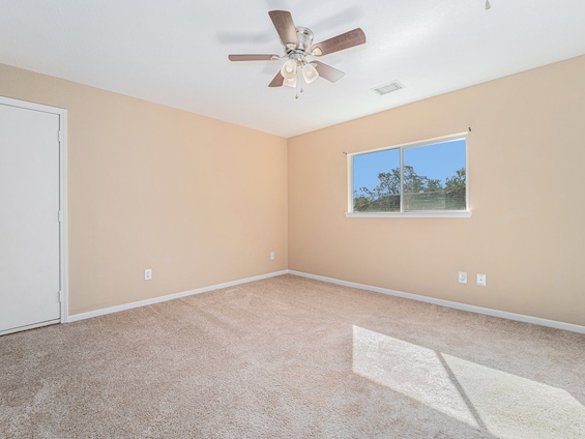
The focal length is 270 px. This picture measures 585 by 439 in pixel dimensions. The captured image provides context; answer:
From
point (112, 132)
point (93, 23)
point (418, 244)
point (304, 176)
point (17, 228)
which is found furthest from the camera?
point (304, 176)

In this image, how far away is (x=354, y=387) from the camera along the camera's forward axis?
1.76 metres

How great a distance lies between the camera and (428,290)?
3475mm

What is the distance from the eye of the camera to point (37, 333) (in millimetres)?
2432

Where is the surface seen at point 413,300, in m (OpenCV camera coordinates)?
(1.51, 1.02, 3.53)

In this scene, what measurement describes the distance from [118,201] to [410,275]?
367 centimetres

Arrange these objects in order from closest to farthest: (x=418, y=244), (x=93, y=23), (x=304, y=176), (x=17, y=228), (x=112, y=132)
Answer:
1. (x=93, y=23)
2. (x=17, y=228)
3. (x=112, y=132)
4. (x=418, y=244)
5. (x=304, y=176)

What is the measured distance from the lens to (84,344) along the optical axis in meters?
2.26

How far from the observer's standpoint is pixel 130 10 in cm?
183

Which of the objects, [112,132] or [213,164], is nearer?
[112,132]

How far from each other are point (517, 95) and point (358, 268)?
8.72 ft

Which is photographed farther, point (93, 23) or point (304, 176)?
point (304, 176)

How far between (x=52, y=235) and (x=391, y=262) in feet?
12.9

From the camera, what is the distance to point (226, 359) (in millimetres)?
2068

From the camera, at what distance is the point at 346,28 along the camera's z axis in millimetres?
2112

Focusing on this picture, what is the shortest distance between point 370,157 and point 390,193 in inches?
24.2

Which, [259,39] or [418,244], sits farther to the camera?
[418,244]

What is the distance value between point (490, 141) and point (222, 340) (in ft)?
11.0

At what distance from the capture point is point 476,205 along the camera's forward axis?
3120 millimetres

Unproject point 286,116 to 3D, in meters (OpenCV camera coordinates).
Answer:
(-0.10, -1.47, 3.91)

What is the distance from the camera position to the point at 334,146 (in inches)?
172

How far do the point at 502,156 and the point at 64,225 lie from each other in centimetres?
456

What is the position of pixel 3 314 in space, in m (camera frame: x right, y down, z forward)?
(-2.65, 0.87, 2.40)
